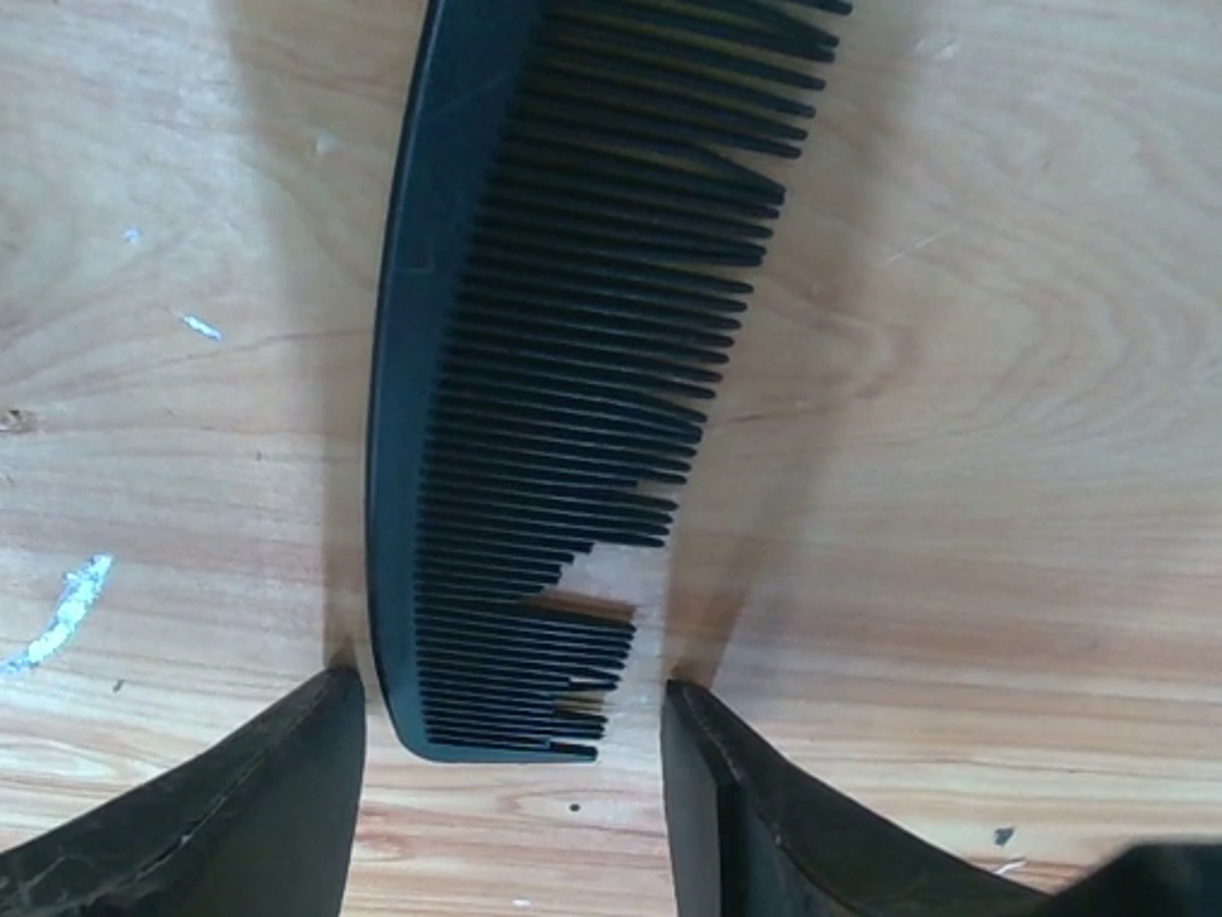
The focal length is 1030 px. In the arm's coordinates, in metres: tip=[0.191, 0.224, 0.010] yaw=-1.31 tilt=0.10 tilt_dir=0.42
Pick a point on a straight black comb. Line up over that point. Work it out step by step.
Straight black comb: at (584, 214)
Where the gripper would land: (508, 694)
Gap right in the picture ~ 0.010 m
Gap up in the picture ~ 0.074 m
Picture right, in the arm's axes = (cos(yaw), sin(yaw)) = (cos(-1.31), sin(-1.31)) = (0.258, -0.966)
Picture up, in the arm's axes = (-sin(yaw), cos(yaw)) = (0.966, 0.258)
Move = gap right * picture right + gap up * picture up = 0.010 * (0.258, -0.966) + 0.074 * (0.966, 0.258) = (0.074, 0.009) m
Target = tip + move = (0.191, 0.224) + (0.074, 0.009) = (0.265, 0.233) m
Distance to move = sqrt(0.074**2 + 0.009**2) = 0.075 m
Lined up before the move (within 0.02 m)? 0.075 >= 0.02, so no
